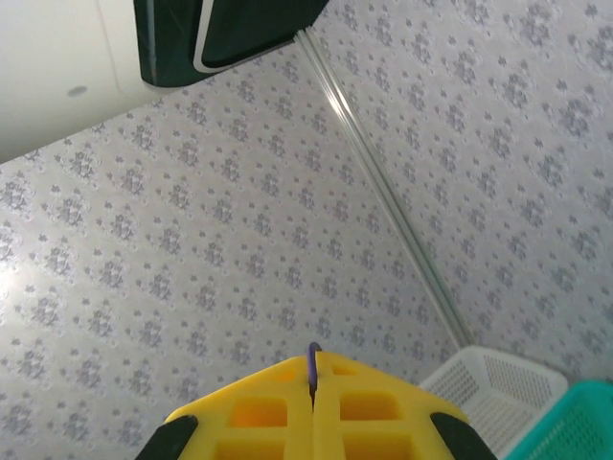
For the spot at pixel 189,65 versus the spot at pixel 208,328, closer to the camera is the spot at pixel 208,328.
For the spot at pixel 188,218 versus the spot at pixel 22,130, closer to the camera is the spot at pixel 188,218.
For the spot at pixel 207,256 versus the spot at pixel 195,30, closer to the camera is the spot at pixel 207,256.
Looking through the camera, the spot at pixel 549,407 is about 0.640 meters away.
